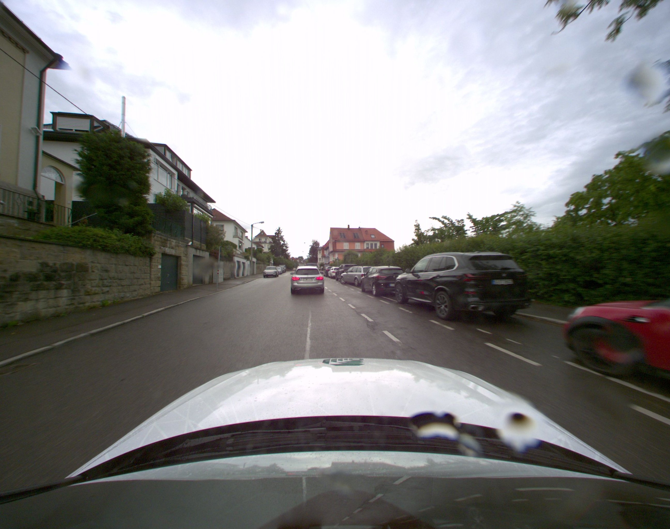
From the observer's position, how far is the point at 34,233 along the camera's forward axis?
10419mm

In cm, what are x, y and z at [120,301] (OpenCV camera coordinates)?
(-924, 159, 1055)

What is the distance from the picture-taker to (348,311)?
24.8 feet

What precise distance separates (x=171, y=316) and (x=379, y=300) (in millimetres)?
7220

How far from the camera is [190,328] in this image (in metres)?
6.40

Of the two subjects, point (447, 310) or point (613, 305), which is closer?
point (613, 305)

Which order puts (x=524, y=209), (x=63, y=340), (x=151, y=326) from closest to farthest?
(x=63, y=340) < (x=151, y=326) < (x=524, y=209)

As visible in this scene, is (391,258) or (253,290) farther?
(391,258)

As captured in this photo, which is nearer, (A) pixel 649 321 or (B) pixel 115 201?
(A) pixel 649 321

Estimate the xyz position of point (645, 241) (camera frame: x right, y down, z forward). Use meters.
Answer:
(6.91, -0.48, 5.67)

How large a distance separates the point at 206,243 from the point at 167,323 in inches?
644

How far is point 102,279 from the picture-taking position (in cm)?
960

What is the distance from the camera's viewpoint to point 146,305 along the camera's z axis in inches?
387

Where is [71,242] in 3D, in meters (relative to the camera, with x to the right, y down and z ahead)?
(-8.99, -0.69, 8.42)

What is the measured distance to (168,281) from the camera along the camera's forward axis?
14.9 metres

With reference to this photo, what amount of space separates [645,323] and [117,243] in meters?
14.5

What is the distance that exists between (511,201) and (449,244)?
3.21 meters

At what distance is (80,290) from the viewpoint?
28.2 feet

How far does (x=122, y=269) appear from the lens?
10.8m

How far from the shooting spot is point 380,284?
38.5ft

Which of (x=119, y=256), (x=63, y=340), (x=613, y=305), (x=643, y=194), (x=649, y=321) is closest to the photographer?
(x=649, y=321)

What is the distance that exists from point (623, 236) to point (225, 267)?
26.8 meters

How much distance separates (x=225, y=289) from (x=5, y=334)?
1099 centimetres
